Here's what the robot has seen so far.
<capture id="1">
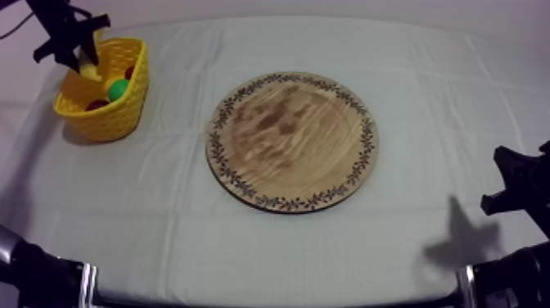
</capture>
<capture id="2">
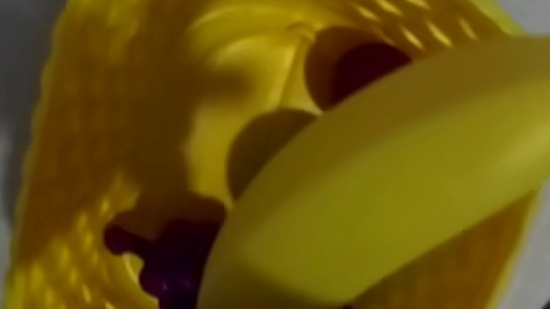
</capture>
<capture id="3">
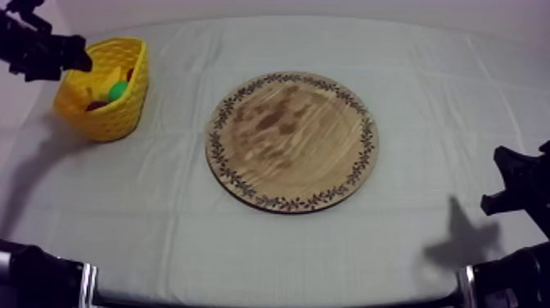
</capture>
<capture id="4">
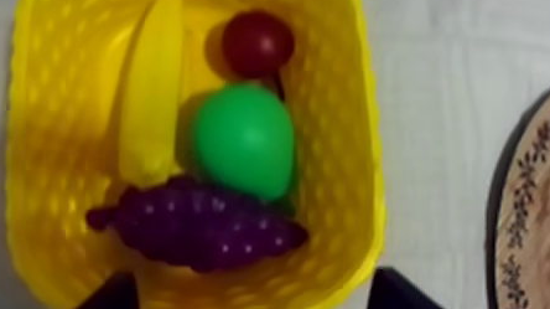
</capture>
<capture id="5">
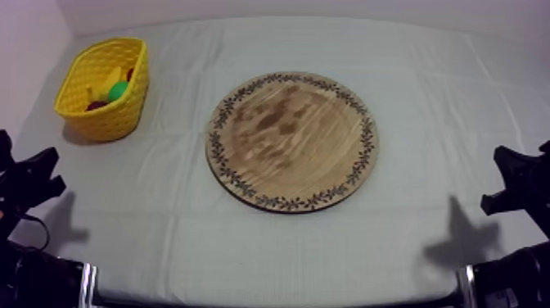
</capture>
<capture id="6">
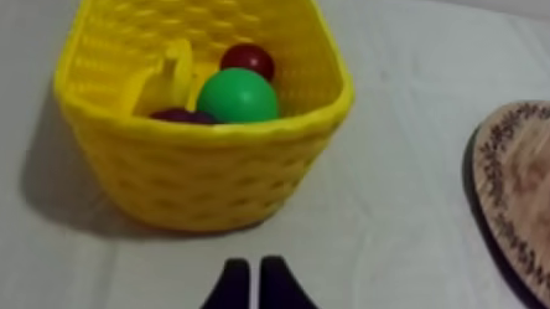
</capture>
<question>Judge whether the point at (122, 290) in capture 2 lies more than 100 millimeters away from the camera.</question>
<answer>yep</answer>
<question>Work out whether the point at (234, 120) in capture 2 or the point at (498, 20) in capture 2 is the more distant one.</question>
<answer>the point at (234, 120) in capture 2</answer>
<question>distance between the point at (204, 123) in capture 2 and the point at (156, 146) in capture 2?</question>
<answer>about 26 millimeters</answer>
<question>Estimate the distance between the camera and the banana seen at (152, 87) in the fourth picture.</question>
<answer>about 299 millimeters</answer>
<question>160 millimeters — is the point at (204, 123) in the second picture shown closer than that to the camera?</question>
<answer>nope</answer>
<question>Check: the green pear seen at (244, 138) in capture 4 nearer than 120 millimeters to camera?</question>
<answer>nope</answer>
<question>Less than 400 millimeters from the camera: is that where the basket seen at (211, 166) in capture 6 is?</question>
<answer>yep</answer>
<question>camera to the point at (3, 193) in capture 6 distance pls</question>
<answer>about 329 millimeters</answer>
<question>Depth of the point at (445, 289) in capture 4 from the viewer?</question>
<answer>about 340 millimeters</answer>
